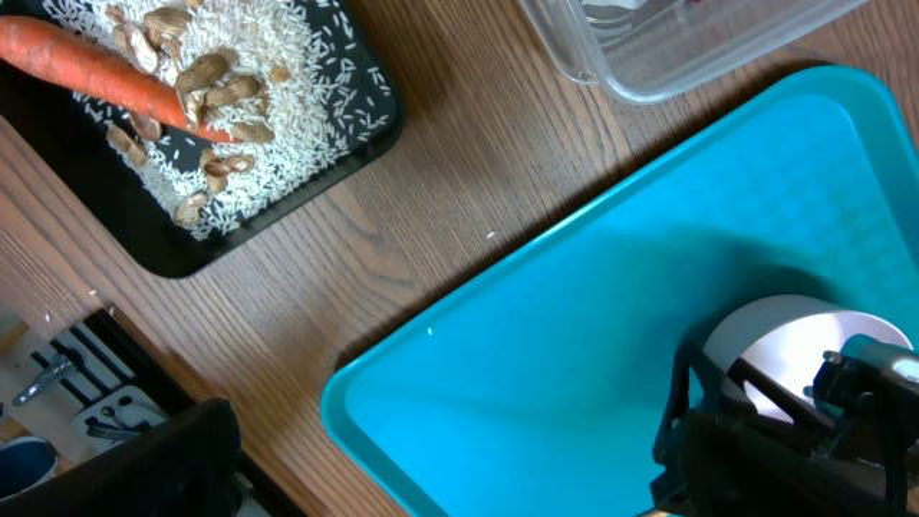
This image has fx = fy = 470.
Moving straight along its axis, the tool tip reaches the level of the black tray @ (39, 108) after 21.3 centimetres.
To face the carrot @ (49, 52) head-on, the hand should translate 21.8 centimetres to the left and 6.3 centimetres up.
The fingertips would come level with the carrot after a forward move of 19.7 centimetres.
The black tray @ (39, 108) lies to the gripper's left.
